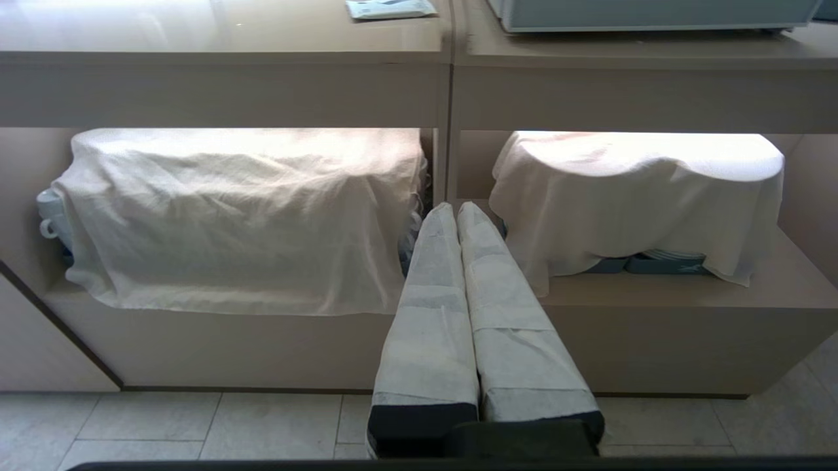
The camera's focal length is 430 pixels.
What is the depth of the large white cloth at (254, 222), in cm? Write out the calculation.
Actual size: about 67.6 cm
Opposite edges: (69, 222), (408, 222)
Size in the image = 408 - 69 = 339 px
Distance = focal length * actual size / size in the image = 430 * 67.6 / 339 = 85.7 cm
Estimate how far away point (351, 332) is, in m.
0.936
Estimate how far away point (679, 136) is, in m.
0.811
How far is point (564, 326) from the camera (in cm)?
91.1
